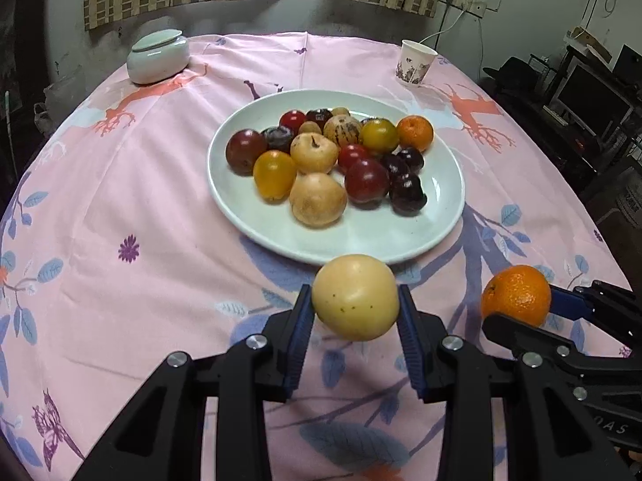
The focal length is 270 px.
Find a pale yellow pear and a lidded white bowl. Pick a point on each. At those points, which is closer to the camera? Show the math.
Pale yellow pear: pixel (355, 297), depth ≈ 9.8 cm
Lidded white bowl: pixel (158, 56), depth ≈ 32.6 cm
Comparison: 9.8 < 32.6
Closer to the camera: pale yellow pear
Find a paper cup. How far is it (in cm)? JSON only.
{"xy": [416, 63], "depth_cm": 43.2}
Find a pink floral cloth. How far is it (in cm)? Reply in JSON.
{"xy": [132, 215], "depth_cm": 19.4}
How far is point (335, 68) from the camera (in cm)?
46.7
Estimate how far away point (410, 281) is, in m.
0.215
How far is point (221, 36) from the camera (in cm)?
50.9
